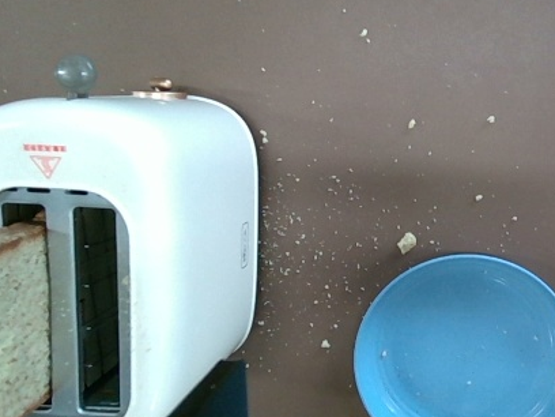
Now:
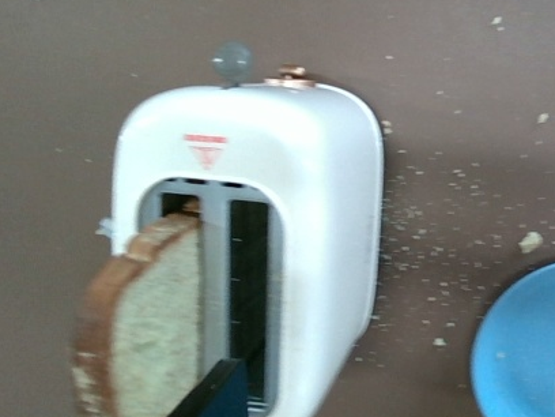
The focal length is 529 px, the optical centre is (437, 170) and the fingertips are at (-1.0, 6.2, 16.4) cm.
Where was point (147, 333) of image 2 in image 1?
out of view
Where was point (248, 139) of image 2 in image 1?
[88, 148]
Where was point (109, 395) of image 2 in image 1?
out of view
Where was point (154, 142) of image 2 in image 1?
out of view
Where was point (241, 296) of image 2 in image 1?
[101, 302]
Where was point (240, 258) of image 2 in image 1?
[97, 265]
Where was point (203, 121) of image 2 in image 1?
[43, 131]
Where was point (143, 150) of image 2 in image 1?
out of view
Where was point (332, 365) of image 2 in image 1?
[194, 367]
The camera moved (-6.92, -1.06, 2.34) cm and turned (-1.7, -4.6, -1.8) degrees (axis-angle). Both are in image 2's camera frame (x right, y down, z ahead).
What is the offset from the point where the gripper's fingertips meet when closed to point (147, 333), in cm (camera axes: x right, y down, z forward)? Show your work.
Match in image 1: out of view, so can't triangulate
Estimated depth ≈ 26.3 cm
Right of the camera ≈ -14.6 cm
Down from the camera ≈ 8.2 cm
From the fingertips = (right, down, depth) - fingertips = (-14.6, 8.2, 26.3) - (-1.0, 6.2, 16.4) = (-13.6, 2.0, 9.9) cm
Is that point where the fingertips would close? no
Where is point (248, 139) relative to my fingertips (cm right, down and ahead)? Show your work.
Match in image 1: (88, 148)
Lens distortion: small
With the camera's turn undone = (88, 148) rotated by (1.7, 4.6, 1.8) degrees = (146, 124)
Parallax in x = 146 - 248 = -102 px
Pixels from centre = 146 - 437 = -291 px
Depth = (focal length * move right - pixels from centre * move ahead) / parallax = (529 * (-6.92) - (-291) * 2.34) / (-102) = (-3660.68 - (-680.94)) / (-102) = -2979.74 / (-102) = 29.2 cm
Right of the camera = (x - centre x) * depth / focal length = (248 - 437) * 29.2 / 529 = -10.4 cm
Down from the camera = (y - centre y) * depth / focal length = (139 - 170) * 29.2 / 529 = -1.7 cm
From the fingertips = (right, down, depth) - fingertips = (-10.4, -1.7, 29.2) - (-1.0, 6.2, 16.4) = (-9.4, -7.9, 12.8) cm
Is that point where the fingertips would close? no
